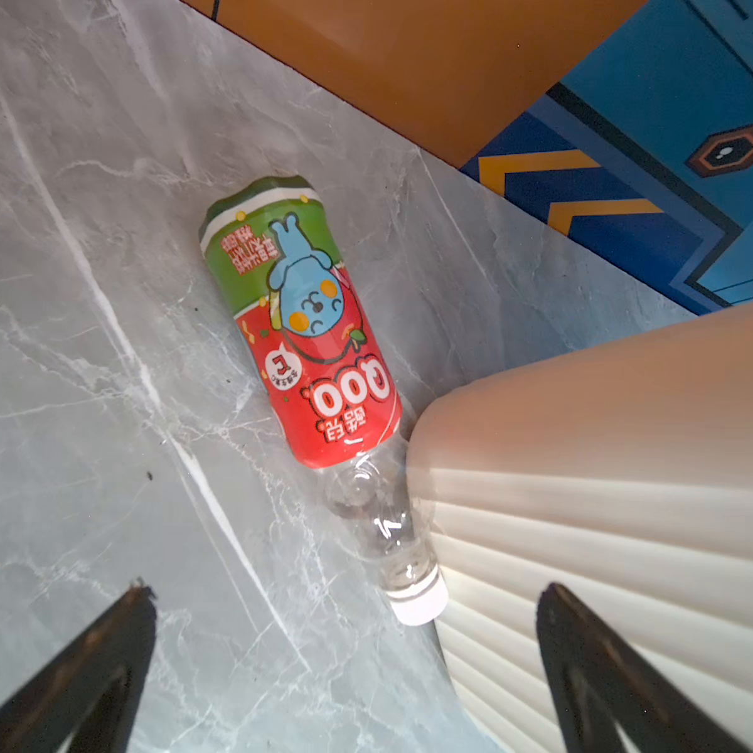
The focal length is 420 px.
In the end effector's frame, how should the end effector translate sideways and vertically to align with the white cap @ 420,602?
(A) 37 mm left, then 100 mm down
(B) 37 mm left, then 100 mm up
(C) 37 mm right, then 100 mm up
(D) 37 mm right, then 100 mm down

D

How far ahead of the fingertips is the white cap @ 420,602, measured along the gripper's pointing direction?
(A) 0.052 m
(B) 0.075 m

B

